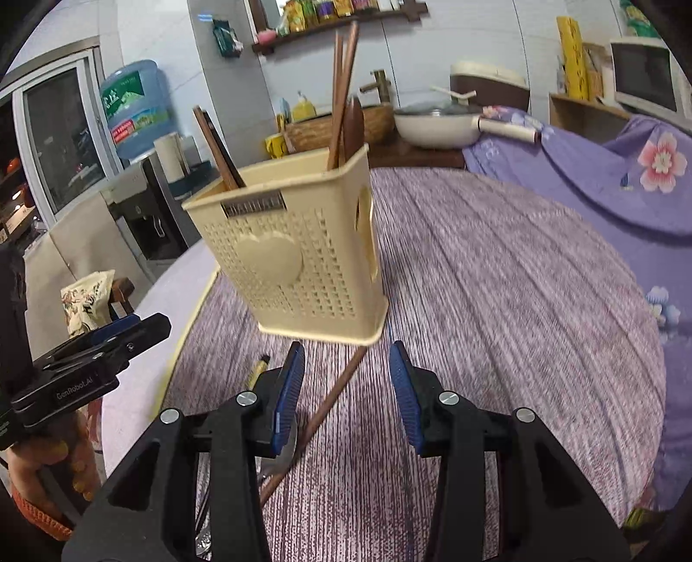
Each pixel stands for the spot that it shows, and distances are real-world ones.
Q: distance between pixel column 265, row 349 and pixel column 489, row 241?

11.6 in.

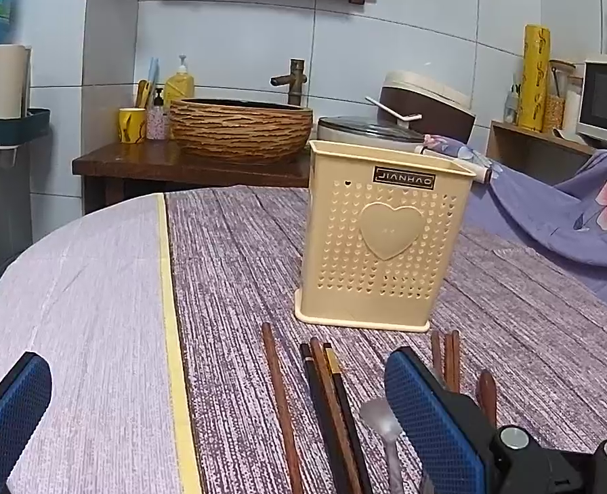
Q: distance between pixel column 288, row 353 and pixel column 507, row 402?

7.5 in.

